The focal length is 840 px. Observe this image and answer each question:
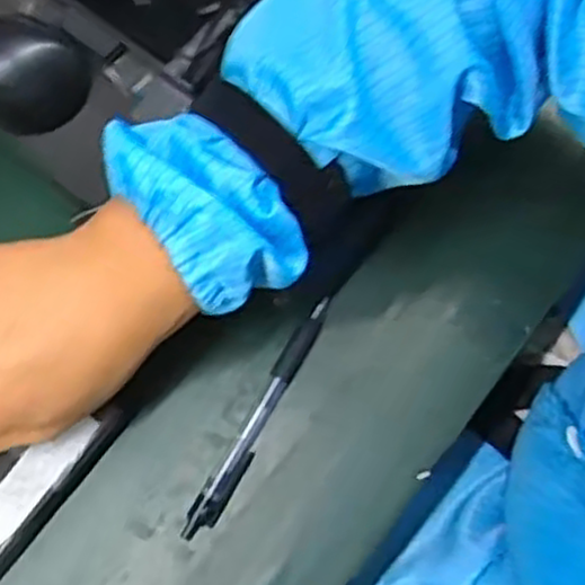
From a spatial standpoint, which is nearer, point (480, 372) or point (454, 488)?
point (480, 372)

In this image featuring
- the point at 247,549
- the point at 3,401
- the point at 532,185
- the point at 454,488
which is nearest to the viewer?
the point at 3,401

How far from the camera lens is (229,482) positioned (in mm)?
417

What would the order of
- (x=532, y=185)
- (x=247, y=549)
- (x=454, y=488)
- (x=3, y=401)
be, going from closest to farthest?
(x=3, y=401)
(x=247, y=549)
(x=532, y=185)
(x=454, y=488)

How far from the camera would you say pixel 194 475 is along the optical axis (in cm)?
42.1

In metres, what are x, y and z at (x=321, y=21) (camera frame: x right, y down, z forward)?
(0.012, -0.113, 0.349)

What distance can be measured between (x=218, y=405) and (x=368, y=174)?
0.474ft

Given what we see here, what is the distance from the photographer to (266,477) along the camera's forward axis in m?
0.420

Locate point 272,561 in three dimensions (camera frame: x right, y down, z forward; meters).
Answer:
(-0.010, 0.130, 0.406)

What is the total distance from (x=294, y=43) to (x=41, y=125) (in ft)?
0.551

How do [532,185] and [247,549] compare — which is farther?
[532,185]

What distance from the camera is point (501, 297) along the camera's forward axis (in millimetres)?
456

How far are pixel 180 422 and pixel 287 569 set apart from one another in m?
0.090

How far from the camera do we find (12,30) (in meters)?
0.438

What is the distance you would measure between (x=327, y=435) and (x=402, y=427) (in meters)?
0.039

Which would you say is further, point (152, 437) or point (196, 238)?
point (152, 437)

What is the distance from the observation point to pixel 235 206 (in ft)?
1.123

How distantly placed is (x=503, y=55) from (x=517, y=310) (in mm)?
150

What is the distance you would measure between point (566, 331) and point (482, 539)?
160mm

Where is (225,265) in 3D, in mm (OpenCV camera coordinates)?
(-28, -11, 350)

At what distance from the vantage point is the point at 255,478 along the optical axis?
420 mm

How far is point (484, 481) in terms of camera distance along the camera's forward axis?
0.569 meters

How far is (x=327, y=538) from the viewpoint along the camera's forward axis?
414 mm
